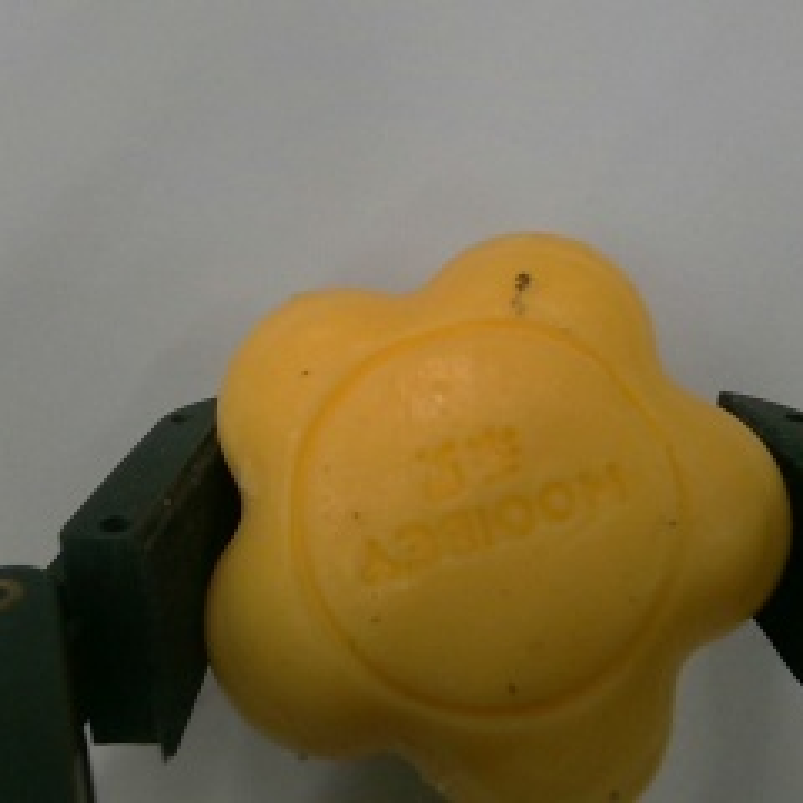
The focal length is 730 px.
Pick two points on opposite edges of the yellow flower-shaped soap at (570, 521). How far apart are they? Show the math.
Real span ≈ 5.4 cm
Edge pixels: (244, 503), (789, 534)
Apparent span = √((789 - 244)² + (534 - 503)²) = 546 px
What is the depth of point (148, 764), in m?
0.089
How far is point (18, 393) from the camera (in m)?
0.111
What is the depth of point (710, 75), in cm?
11.8
